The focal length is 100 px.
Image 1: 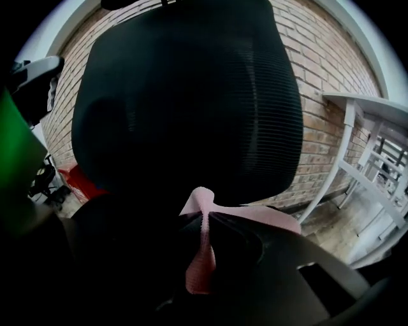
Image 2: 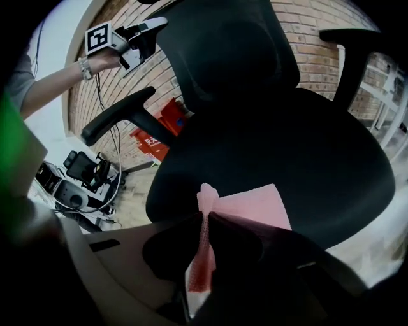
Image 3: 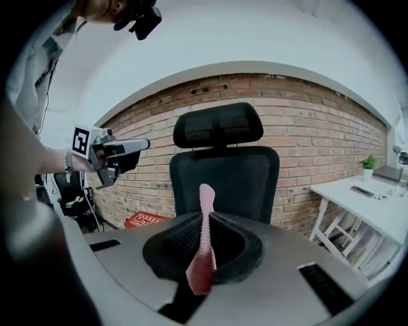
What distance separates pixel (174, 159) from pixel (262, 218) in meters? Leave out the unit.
0.551
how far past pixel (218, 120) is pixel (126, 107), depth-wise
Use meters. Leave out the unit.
0.286
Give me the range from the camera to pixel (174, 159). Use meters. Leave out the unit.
0.535
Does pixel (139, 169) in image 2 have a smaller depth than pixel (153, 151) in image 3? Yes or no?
No.
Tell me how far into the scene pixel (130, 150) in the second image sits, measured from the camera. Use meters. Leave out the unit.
1.114
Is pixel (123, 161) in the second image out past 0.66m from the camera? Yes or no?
Yes.
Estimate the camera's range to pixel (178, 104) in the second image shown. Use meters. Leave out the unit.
0.585
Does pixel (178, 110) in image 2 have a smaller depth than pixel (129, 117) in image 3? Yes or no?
Yes.
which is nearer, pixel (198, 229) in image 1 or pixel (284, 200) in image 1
pixel (198, 229) in image 1
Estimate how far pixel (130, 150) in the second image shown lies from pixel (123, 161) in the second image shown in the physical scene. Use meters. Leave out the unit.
0.506
